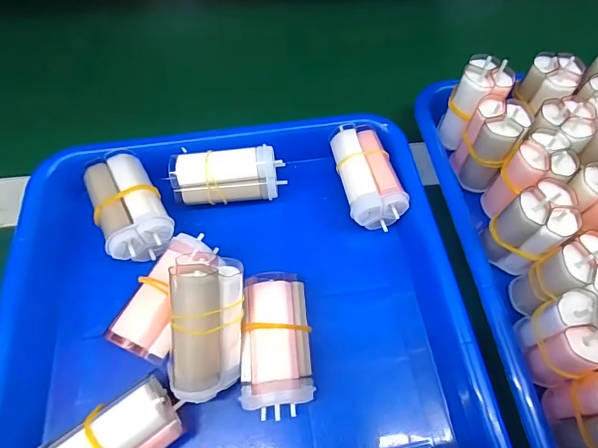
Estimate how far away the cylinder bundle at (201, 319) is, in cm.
21.5
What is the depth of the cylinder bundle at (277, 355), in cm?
22.4
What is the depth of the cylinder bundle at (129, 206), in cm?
25.5
